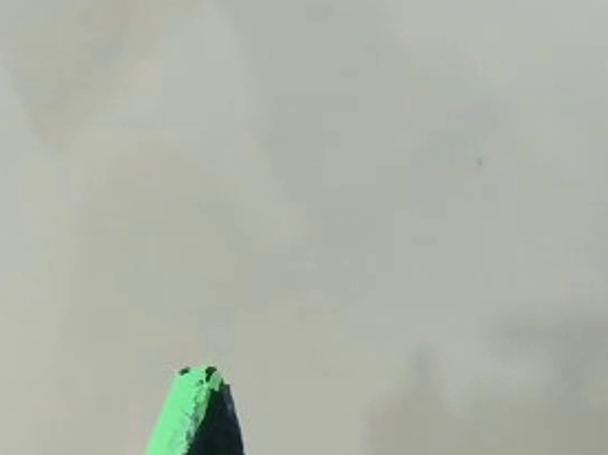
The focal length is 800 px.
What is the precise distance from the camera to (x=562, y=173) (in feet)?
1.301

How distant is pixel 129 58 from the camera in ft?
1.533

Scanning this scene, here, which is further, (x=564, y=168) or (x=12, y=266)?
(x=12, y=266)

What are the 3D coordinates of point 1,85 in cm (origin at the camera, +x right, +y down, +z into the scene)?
(-19.7, -8.9, 48.8)

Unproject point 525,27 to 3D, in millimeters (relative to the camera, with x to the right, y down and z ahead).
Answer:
(120, -109, 416)

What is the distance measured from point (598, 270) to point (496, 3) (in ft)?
0.518

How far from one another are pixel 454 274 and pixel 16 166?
270mm

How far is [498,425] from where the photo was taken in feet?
1.246

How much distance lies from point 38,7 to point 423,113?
10.35 inches

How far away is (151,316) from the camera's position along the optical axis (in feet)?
1.419

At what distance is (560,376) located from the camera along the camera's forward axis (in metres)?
0.378

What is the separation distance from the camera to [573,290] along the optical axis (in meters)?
0.384

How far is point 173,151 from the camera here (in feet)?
1.472

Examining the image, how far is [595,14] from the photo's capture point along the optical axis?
409mm

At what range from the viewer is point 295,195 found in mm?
427

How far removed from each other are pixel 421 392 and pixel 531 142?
0.141 m

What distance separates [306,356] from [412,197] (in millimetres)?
99

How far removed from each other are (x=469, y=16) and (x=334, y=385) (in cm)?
21.2

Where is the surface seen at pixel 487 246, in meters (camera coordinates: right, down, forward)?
(0.093, 0.010, 0.399)

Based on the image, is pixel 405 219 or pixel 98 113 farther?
pixel 98 113
